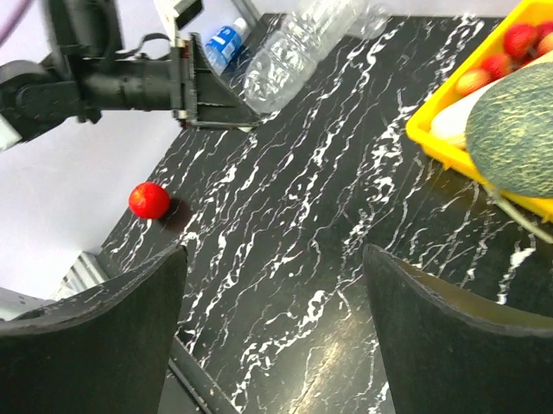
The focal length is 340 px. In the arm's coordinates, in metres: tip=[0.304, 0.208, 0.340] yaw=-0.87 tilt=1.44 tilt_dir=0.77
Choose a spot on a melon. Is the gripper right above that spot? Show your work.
Melon: at (510, 122)
Going straight down, the gripper lands at: (411, 354)
Error right in the image: about 0.140 m
Error up in the image: about 0.142 m
Image right, in the arm's axes = (cos(yaw), sin(yaw)) = (cos(-0.87), sin(-0.87)) = (0.645, -0.764)
Image up, in the arm's axes = (-sin(yaw), cos(yaw)) = (0.764, 0.645)
Move = error right * image right + error up * image up = 0.140 * (0.645, -0.764) + 0.142 * (0.764, 0.645) = (0.199, -0.015) m
New position = tip + move = (0.304, 0.208) + (0.199, -0.015) = (0.503, 0.193) m
Length of the move = sqrt(0.199^2 + (-0.015)^2) = 0.200 m
Lined up (within 0.02 m)? 0.200 >= 0.02, so no
